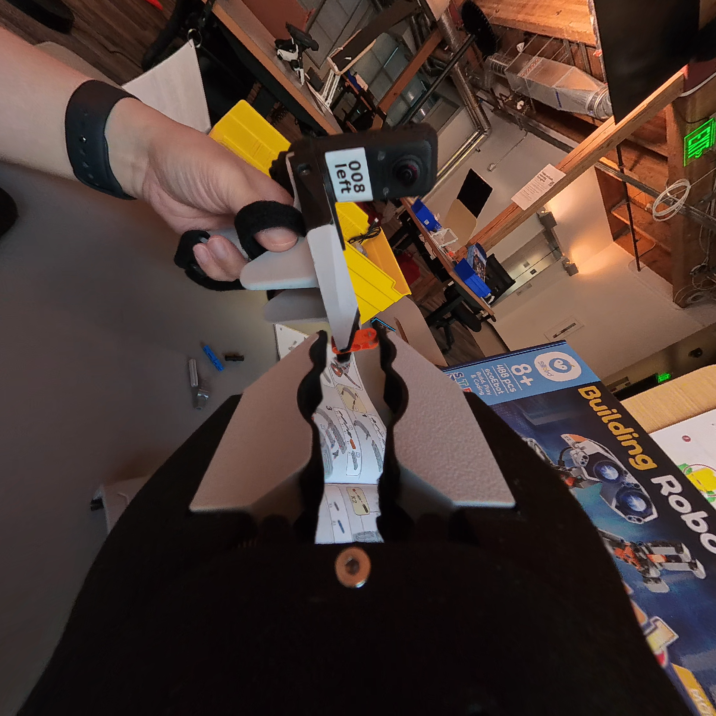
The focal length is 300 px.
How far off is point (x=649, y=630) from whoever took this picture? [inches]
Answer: Roughly 7.8in from the viewpoint.
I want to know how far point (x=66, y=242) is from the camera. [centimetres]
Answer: I'd estimate 22.0cm.
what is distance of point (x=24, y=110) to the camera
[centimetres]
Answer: Roughly 17.7cm.
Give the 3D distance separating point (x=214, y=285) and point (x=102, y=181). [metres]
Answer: Best guess: 0.093m.
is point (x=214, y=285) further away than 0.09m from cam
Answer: Yes.
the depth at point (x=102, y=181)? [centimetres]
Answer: I'd estimate 19.9cm.
